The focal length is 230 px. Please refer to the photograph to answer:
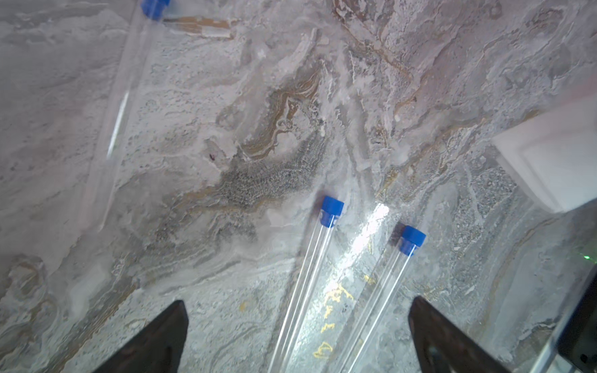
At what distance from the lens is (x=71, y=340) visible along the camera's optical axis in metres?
0.158

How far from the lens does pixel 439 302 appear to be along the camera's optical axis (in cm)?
19.9

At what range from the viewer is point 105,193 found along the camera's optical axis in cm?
15.6

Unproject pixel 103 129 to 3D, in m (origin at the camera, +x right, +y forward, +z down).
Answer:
(-0.132, 0.153, -0.036)

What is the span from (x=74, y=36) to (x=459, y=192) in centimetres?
30.7

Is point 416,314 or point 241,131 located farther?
point 241,131

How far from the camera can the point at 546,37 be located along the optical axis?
0.653ft

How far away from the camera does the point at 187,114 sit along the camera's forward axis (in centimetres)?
16.0

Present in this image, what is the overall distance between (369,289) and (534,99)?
21.7 cm

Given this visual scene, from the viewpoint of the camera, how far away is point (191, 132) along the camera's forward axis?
161 millimetres

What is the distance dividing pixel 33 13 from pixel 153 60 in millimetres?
74

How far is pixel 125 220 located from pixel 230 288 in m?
0.086

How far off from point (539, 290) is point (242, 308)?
273mm

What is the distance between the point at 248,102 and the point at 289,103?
30 millimetres

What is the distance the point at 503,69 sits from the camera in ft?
0.639

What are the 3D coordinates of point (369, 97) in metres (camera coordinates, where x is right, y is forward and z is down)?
(0.057, 0.179, -0.066)

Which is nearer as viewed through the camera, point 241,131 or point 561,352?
point 241,131

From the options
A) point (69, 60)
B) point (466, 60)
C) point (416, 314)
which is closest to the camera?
point (416, 314)

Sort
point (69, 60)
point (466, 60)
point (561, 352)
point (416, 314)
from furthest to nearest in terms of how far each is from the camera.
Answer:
point (561, 352) → point (466, 60) → point (69, 60) → point (416, 314)

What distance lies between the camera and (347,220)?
0.599 feet

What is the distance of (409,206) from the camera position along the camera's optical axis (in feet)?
0.622

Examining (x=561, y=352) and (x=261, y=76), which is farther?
(x=561, y=352)

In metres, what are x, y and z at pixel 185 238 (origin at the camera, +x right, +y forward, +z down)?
(-0.082, 0.165, 0.035)
